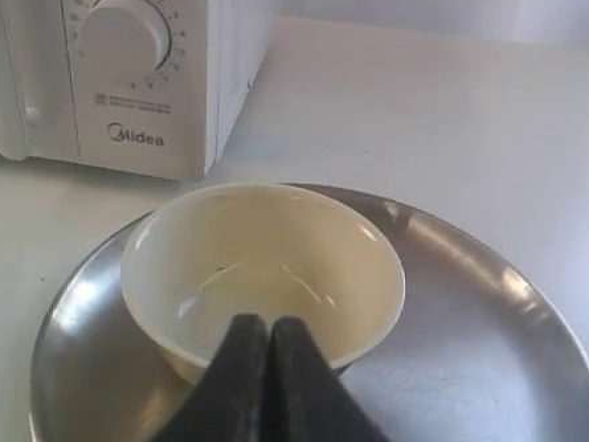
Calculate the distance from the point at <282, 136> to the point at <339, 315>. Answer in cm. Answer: About 21.6 cm.
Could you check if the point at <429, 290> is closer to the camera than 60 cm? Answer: Yep.
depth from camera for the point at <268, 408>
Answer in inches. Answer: About 3.9 in.
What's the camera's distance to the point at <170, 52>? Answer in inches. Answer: About 14.1 in.
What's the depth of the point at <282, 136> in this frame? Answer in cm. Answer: About 51.4 cm.
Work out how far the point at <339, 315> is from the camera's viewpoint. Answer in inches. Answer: About 13.1 in.
